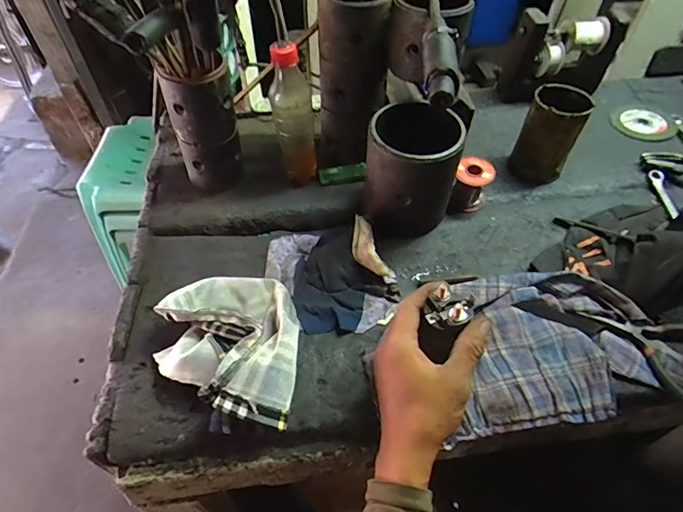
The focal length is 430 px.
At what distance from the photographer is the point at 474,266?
53.6cm

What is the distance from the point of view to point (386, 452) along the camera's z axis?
0.36 meters

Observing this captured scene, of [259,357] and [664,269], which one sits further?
[664,269]

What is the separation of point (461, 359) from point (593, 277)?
24.2 cm

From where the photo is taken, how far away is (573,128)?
1.849ft

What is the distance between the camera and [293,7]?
97.0cm

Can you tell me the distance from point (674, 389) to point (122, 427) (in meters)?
0.54

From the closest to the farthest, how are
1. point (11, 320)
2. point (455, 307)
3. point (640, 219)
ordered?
point (455, 307)
point (640, 219)
point (11, 320)

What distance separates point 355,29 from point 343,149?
16.4 cm

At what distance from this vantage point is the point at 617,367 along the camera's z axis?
44.0cm

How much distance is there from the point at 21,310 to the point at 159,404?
1.51m

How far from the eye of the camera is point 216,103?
50.8 centimetres

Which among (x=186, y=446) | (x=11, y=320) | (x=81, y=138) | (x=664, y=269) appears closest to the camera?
(x=186, y=446)

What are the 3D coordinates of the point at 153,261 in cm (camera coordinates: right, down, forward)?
(-23.5, 0.7, 53.1)

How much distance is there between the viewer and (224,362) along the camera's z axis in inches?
14.88

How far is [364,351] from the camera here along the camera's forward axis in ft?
1.53

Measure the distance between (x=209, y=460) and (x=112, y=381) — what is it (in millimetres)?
129

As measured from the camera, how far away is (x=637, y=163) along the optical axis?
66.0 cm

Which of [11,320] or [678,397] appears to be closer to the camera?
[678,397]

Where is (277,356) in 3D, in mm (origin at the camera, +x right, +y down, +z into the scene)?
(-57, 90, 381)

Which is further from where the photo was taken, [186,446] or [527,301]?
[527,301]

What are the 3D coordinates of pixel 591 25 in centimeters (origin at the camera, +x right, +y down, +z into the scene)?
(41.7, -38.4, 70.8)

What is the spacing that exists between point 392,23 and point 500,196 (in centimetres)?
28.1
